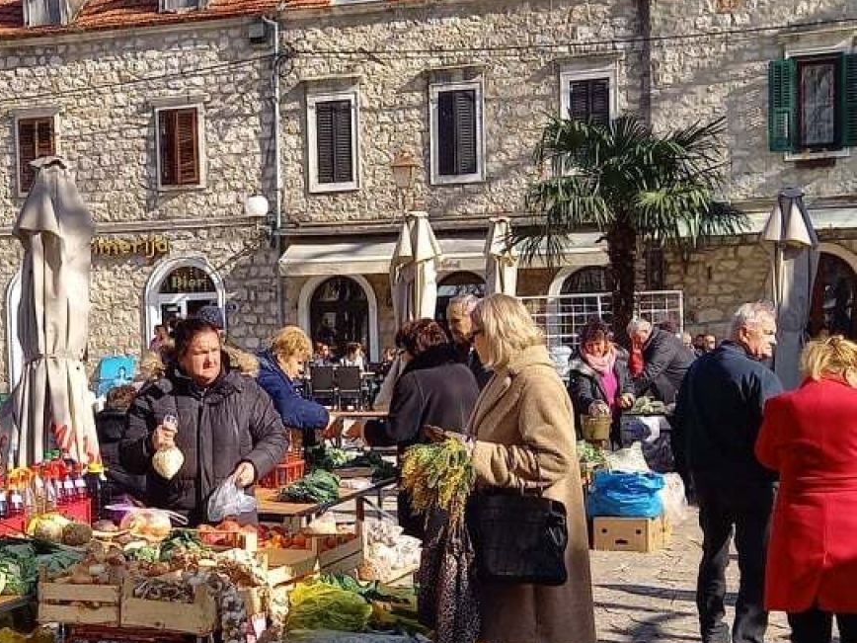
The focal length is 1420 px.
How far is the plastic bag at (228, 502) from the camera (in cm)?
581.2
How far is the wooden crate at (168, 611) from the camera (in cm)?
479.3
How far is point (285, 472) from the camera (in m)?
8.15
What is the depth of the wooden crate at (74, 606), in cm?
497.7
